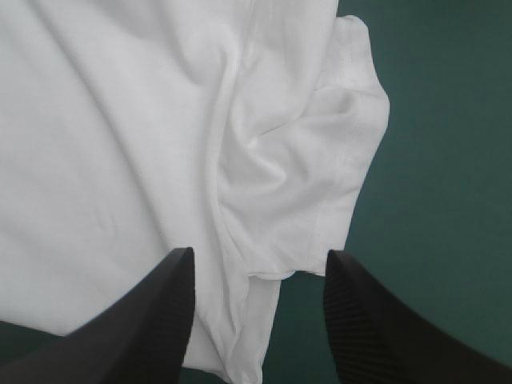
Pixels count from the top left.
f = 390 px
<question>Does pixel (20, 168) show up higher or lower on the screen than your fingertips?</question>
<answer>Higher</answer>
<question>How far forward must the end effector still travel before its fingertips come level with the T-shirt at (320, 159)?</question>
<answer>Around 14.3 centimetres</answer>
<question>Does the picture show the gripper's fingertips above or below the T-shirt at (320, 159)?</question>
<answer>Below</answer>
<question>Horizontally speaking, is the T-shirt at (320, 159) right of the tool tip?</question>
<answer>Yes</answer>
